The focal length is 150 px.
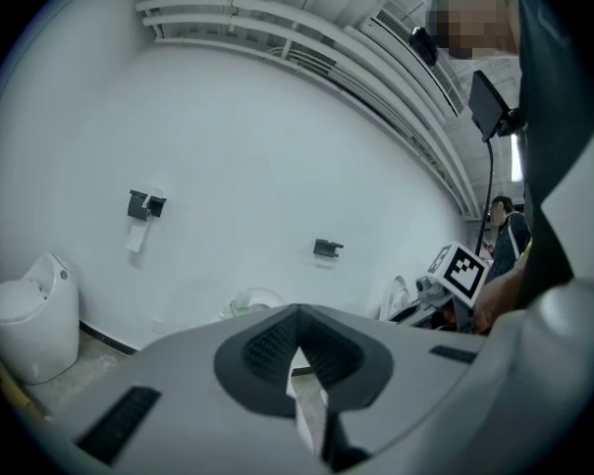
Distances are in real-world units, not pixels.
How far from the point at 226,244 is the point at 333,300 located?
851 millimetres

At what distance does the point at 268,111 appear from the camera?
2.862 feet

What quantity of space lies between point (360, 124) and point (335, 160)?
2.160ft

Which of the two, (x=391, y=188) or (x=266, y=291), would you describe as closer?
(x=266, y=291)

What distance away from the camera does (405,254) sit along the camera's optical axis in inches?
56.00

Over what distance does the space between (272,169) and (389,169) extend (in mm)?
1272

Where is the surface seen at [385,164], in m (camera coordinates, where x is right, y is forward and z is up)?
(0.935, 1.326, 0.773)

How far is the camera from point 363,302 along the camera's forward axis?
1.183m

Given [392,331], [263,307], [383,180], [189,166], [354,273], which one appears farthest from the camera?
[383,180]

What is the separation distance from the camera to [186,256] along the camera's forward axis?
28.44 inches

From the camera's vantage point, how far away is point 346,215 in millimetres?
1110

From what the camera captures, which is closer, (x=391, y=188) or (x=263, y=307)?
(x=263, y=307)

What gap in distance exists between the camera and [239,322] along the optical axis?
3.16 inches

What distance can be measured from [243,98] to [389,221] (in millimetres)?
1647

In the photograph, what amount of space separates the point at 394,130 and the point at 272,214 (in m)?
1.709

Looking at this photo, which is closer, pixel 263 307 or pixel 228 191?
pixel 263 307

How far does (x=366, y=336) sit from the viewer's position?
0.065 meters

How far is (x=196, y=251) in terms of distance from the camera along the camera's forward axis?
2.447ft

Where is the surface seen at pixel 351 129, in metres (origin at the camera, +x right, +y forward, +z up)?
(0.507, 1.156, 1.026)

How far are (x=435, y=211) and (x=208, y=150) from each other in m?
2.948

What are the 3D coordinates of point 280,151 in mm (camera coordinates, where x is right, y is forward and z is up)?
(-116, 915, 583)

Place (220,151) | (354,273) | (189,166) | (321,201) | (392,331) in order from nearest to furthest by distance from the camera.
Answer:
(392,331) → (189,166) → (220,151) → (321,201) → (354,273)

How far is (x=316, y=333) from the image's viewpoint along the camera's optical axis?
0.085 m
